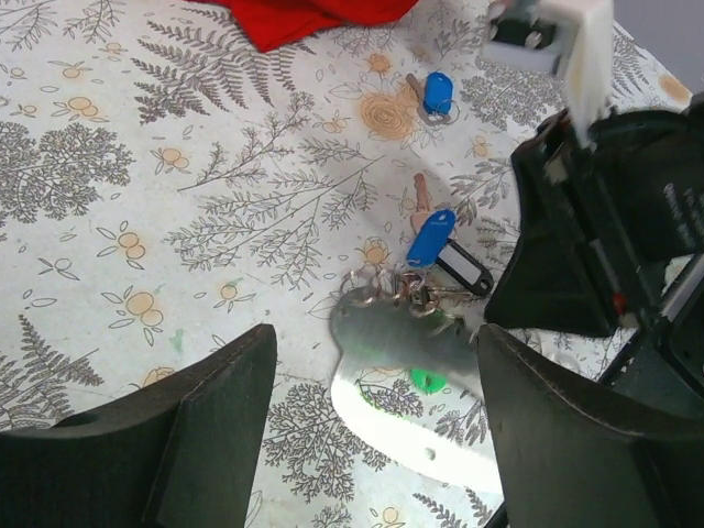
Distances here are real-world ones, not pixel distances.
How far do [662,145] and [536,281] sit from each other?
8.5cm

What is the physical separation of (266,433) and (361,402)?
0.166ft

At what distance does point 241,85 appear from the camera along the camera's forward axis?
32.8 cm

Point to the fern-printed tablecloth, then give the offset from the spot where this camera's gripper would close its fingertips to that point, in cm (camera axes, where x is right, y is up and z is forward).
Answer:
(81,165), offset (-15.7, 7.4, 12.2)

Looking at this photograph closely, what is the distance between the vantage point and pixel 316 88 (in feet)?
1.135

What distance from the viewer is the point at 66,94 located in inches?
11.36

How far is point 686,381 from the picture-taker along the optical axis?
31.0 cm

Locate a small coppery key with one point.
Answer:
[421, 198]

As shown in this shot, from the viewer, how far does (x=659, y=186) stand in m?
0.178

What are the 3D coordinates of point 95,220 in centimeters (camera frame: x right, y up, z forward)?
(-13.4, 2.3, 25.8)

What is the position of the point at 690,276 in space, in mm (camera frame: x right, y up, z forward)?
(275, -10, 362)

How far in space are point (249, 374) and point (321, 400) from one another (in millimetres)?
134

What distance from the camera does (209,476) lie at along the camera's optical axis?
92mm

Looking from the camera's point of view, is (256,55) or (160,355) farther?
(256,55)

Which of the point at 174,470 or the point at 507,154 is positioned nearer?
the point at 174,470

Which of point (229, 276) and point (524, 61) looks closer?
point (524, 61)

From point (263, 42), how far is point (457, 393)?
0.275m

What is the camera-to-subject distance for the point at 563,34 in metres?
0.178

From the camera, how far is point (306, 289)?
27.1cm
